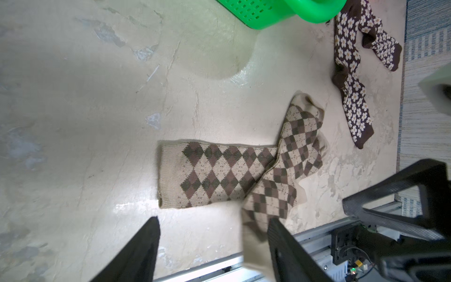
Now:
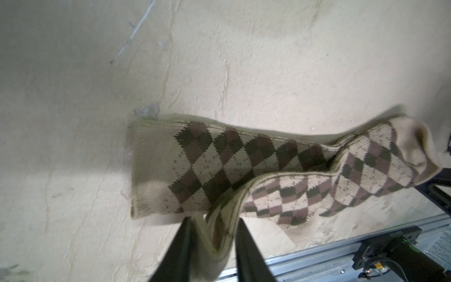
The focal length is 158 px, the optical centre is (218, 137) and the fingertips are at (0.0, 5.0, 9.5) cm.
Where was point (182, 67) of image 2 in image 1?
[173, 94]
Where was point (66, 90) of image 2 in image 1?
[111, 106]
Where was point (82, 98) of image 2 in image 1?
[119, 110]
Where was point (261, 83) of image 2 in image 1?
[217, 102]
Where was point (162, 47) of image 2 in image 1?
[162, 85]
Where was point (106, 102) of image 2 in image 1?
[131, 112]
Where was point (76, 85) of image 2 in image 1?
[116, 103]
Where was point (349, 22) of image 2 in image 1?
[257, 71]
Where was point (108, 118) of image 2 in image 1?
[131, 122]
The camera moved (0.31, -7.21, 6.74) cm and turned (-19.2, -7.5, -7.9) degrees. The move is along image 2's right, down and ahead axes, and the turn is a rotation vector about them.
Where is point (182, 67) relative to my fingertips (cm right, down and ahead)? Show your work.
In image 1: (173, 94)
Lens distortion: small
With the camera's turn undone = (173, 94) rotated by (19.2, 7.5, 7.9) degrees = (200, 26)
Parallax in y = 26 - 67 = -41 px
Pixels from centre = 26 - 137 = -111 px
Depth = (focal length · move down - pixels from centre · move ahead) / parallax = (158 · (-7.21) - (-111) · 6.74) / (-41) = (-1139.18 - (-748.14)) / (-41) = -391.04 / (-41) = 9.5 cm
Right of the camera ≈ -2.2 cm
Down from the camera ≈ -4.0 cm
From the fingertips = (right, down, depth) - fingertips = (-2.2, -4.0, 9.5) - (0.0, 5.0, 9.5) = (-2.2, -9.0, 0.0) cm
Would the fingertips close on that exact spot? no
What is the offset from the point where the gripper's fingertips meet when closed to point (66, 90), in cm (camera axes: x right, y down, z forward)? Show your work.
In image 1: (111, 106)
Lens distortion: small
With the camera's turn undone = (111, 106) rotated by (19.2, 7.5, 7.9) degrees = (135, 35)
Parallax in x = 135 - 66 = 69 px
Pixels from centre = 135 - 218 = -83 px
Depth = (focal length · move right - pixels from centre · move ahead) / parallax = (158 · 0.31 - (-83) · 6.74) / 69 = (48.98 - (-559.42)) / 69 = 608.4 / 69 = 8.8 cm
Right of the camera = (x - centre x) · depth / focal length = (66 - 218) · 8.8 / 158 = -8.5 cm
Down from the camera = (y - centre y) · depth / focal length = (90 - 137) · 8.8 / 158 = -2.6 cm
From the fingertips = (right, down, depth) - fingertips = (-8.5, -2.6, 8.8) - (0.0, 5.0, 9.5) = (-8.5, -7.6, -0.7) cm
Would the fingertips close on that exact spot? no
